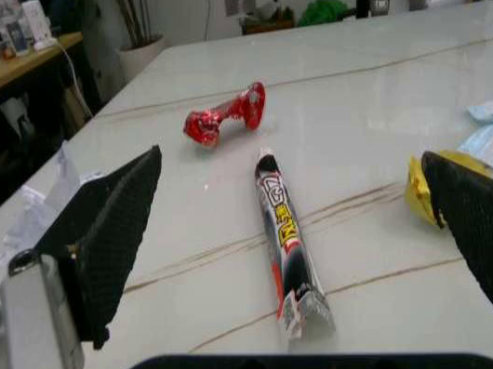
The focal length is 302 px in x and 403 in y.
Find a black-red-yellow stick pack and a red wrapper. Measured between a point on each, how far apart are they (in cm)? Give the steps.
Black-red-yellow stick pack: pixel (285, 238), depth ~ 26.9 cm
Red wrapper: pixel (225, 114), depth ~ 44.7 cm
Offset in the image plane ~ 12.2 cm
Depth offset = 44.7 - 26.9 = 17.8 cm
Straight-line distance = sqrt(offset in the image plane**2 + depth offset**2) = sqrt(12.2**2 + 17.8**2) = 21.6 cm
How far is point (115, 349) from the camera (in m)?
0.25
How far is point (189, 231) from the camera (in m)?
0.34
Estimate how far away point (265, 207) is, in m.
0.31
